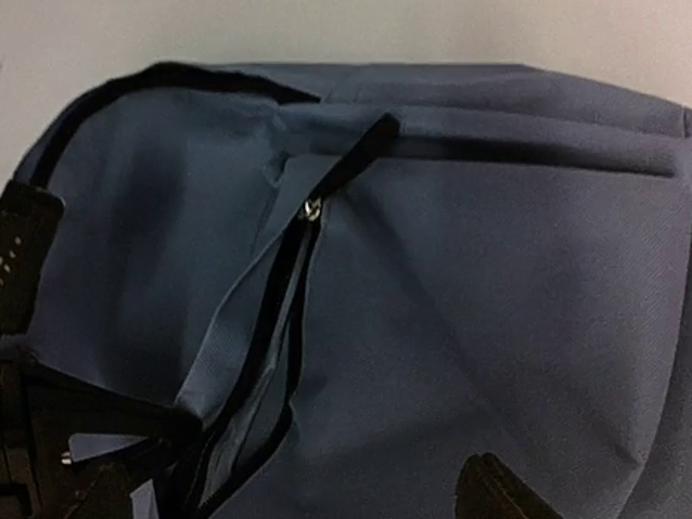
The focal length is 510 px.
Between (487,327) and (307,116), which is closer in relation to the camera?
(487,327)

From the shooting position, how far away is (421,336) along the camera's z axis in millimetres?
188

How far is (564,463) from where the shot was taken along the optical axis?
16.1 cm

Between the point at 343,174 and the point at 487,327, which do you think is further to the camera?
the point at 343,174

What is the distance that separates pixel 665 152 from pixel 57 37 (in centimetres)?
53.2

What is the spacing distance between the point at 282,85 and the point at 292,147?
0.105 feet

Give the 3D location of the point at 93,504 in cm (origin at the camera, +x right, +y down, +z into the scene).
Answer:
(-4.3, 4.4, 7.5)

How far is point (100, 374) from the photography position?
246 mm

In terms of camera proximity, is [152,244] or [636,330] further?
[152,244]

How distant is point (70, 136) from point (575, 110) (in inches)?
10.72

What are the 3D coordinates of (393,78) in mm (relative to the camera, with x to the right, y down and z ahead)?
(23, -84, 227)

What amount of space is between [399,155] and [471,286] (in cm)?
6.4

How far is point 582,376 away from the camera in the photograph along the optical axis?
0.16 metres

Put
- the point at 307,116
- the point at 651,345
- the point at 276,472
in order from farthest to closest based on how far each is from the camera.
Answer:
the point at 307,116
the point at 276,472
the point at 651,345

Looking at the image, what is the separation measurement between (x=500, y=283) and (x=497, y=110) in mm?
77

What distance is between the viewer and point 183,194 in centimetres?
24.9

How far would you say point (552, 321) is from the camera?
17.1cm

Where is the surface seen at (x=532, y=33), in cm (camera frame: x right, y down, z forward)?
(12.1, -14.1, 29.1)

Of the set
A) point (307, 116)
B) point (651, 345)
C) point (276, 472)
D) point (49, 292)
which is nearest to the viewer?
point (651, 345)

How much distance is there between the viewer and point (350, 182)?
21.1cm

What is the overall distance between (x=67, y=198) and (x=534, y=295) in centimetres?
25.1

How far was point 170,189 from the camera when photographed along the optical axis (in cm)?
25.1

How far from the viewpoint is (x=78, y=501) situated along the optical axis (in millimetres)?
72
